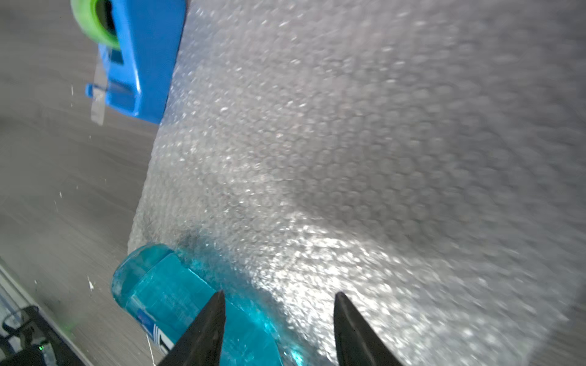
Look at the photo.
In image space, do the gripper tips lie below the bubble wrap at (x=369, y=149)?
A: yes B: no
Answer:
A
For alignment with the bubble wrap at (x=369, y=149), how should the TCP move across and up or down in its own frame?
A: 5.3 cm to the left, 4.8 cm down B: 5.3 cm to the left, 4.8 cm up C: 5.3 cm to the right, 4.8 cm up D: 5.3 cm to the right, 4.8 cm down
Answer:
C
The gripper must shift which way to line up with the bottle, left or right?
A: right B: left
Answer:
B
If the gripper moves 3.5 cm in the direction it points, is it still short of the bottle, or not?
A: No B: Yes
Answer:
B
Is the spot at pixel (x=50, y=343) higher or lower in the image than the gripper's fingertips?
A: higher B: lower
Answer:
B
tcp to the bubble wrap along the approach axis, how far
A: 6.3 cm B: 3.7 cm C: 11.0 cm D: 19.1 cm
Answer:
A
